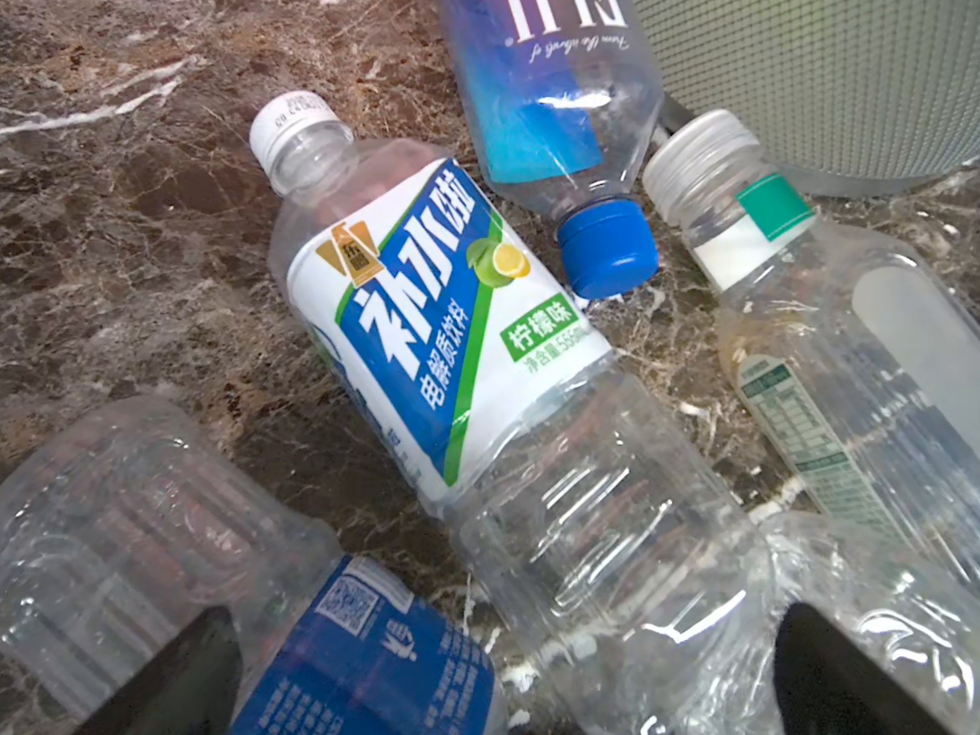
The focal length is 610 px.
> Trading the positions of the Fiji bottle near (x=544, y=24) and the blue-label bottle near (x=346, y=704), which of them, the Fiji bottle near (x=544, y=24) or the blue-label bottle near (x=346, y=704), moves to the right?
The blue-label bottle
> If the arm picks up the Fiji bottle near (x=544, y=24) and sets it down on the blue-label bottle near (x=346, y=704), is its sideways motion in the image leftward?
Yes
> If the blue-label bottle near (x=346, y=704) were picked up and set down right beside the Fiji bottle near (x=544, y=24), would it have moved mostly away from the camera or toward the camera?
Away from the camera
